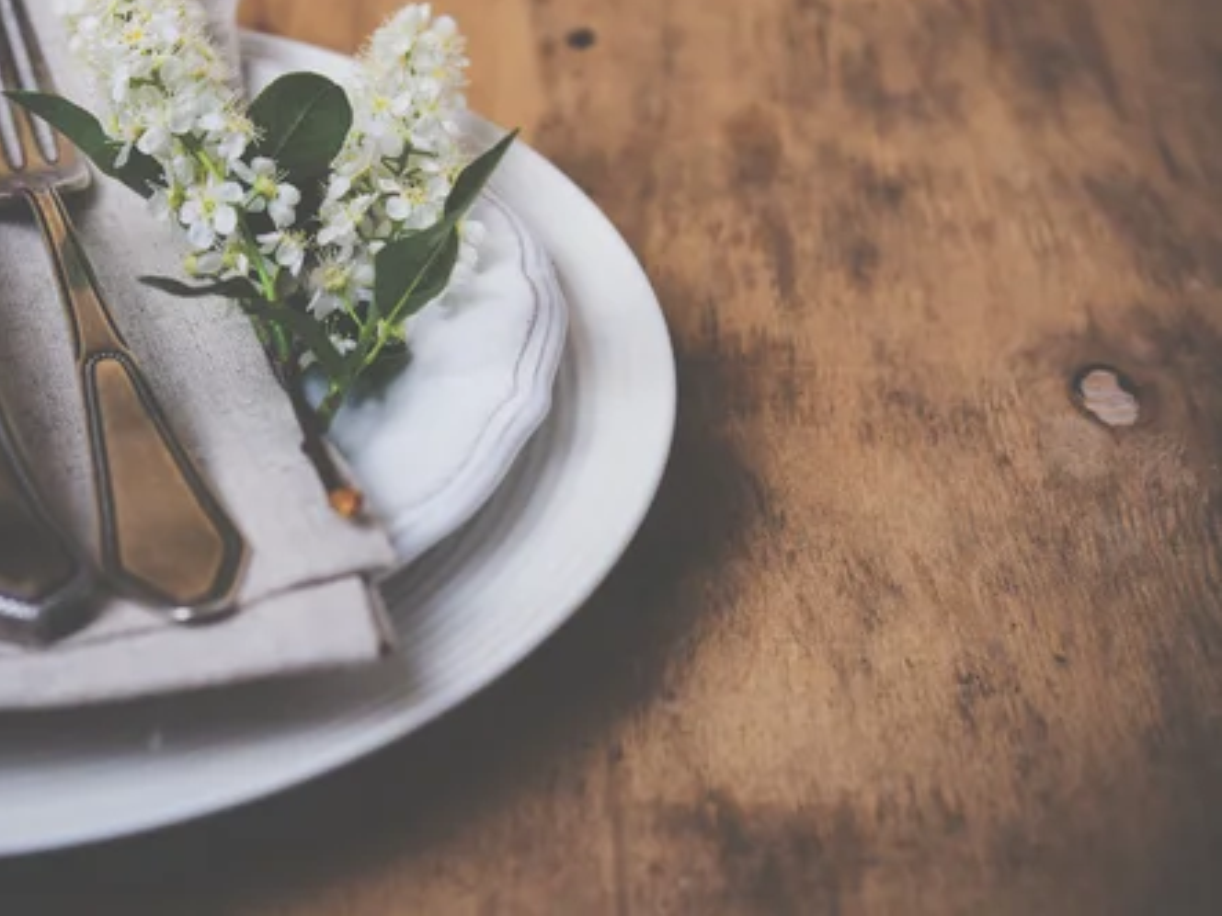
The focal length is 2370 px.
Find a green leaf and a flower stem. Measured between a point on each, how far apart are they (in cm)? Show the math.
Green leaf: pixel (434, 244), depth ≈ 50.6 cm
Flower stem: pixel (321, 448), depth ≈ 49.8 cm
Gap in the image plane ≈ 4.9 cm
Depth gap = 50.6 - 49.8 = 0.8 cm
Distance = sqrt(gap in the image plane^2 + depth gap^2) = sqrt(4.9^2 + 0.8^2) = 5.0 cm
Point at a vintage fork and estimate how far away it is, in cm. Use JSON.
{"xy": [111, 376], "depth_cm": 50.9}
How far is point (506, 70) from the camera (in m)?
0.732
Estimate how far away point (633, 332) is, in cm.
55.4
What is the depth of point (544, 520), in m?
0.508
